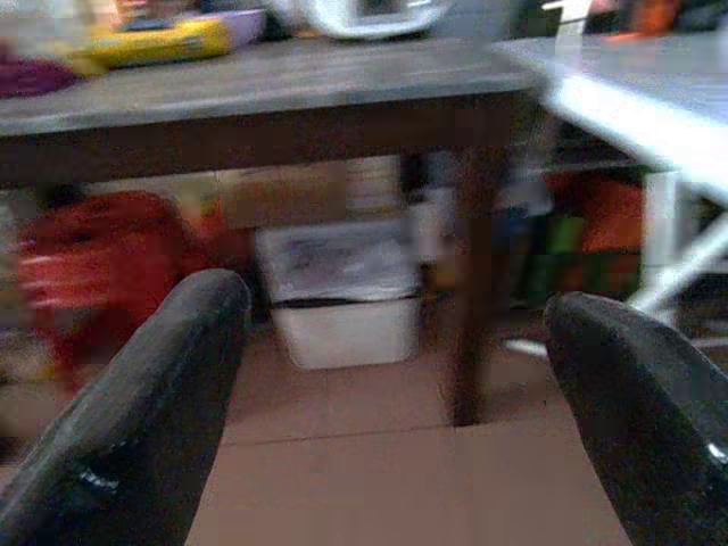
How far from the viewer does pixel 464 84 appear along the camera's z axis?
21.82 inches

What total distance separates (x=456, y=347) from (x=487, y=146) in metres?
0.375

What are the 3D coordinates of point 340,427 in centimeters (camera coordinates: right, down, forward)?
(-5.7, 32.5, 97.6)

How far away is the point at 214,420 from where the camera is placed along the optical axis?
79mm

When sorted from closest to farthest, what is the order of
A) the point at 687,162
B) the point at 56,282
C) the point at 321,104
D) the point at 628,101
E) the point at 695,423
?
1. the point at 695,423
2. the point at 687,162
3. the point at 628,101
4. the point at 321,104
5. the point at 56,282

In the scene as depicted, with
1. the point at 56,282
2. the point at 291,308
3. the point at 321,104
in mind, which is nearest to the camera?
the point at 321,104

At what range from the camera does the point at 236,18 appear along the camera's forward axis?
0.922 meters

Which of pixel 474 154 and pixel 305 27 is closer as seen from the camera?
pixel 474 154

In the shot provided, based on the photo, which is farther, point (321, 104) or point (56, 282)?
point (56, 282)

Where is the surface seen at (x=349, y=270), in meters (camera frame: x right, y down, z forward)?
(-0.039, -0.005, 1.012)

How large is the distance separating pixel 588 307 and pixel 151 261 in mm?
884

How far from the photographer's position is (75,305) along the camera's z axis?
0.844 meters

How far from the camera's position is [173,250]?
0.899 m

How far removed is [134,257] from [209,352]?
0.863 meters

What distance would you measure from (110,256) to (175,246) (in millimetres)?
119

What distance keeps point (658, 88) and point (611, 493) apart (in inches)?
19.73

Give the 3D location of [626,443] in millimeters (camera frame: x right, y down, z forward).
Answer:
(41, 27, 73)

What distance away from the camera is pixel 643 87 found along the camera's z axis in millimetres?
465

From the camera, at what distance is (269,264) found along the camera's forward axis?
1105 mm

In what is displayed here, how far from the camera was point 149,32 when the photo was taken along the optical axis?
81.6cm

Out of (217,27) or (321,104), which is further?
(217,27)

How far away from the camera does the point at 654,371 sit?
0.068 m

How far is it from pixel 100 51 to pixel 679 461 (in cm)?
98.7
